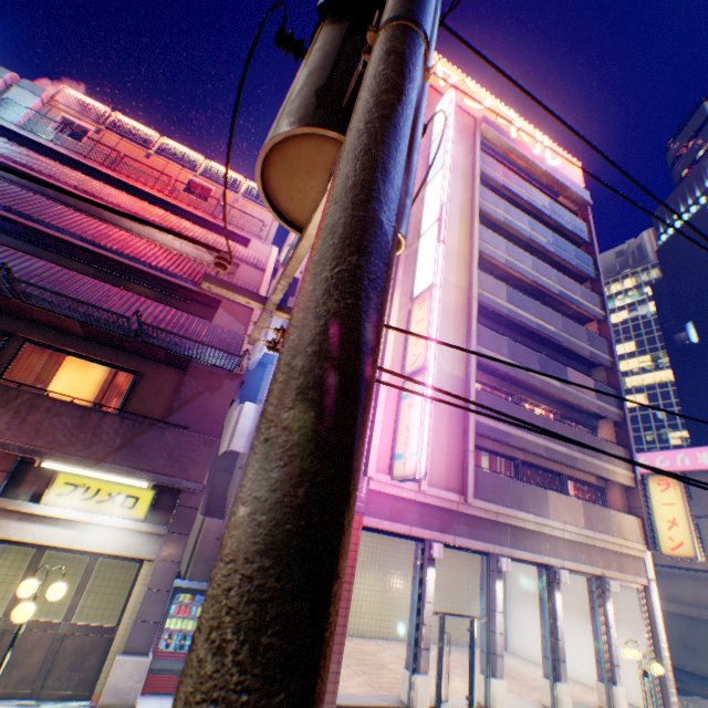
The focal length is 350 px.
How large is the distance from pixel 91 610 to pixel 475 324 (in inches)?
634

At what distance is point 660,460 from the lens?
2461 cm

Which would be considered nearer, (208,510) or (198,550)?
(198,550)

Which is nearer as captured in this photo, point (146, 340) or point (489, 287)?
point (146, 340)

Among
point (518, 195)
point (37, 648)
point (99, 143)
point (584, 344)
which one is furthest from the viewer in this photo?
point (518, 195)

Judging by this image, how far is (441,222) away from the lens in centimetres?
1465

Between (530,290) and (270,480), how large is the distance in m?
22.9

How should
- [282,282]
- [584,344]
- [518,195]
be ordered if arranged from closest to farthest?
[282,282] → [584,344] → [518,195]

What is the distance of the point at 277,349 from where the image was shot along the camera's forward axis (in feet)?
10.6

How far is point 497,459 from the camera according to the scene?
15.9 m

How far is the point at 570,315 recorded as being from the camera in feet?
72.1

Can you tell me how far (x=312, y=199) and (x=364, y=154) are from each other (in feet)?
4.64

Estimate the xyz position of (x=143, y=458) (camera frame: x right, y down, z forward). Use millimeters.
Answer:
(-4767, 2365, 8008)

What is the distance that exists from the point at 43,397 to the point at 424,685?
1215 centimetres

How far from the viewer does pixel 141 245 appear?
1252 centimetres

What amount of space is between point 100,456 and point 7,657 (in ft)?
11.0

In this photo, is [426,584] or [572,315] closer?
[426,584]

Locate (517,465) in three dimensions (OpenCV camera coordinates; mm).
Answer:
(7389, 5035, 16031)

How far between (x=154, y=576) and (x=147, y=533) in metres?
0.95

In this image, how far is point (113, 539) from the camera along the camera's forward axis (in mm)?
7988

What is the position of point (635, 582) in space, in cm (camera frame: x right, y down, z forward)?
(1221, 991, 1535)

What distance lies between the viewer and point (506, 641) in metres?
19.5

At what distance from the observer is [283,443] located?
57cm
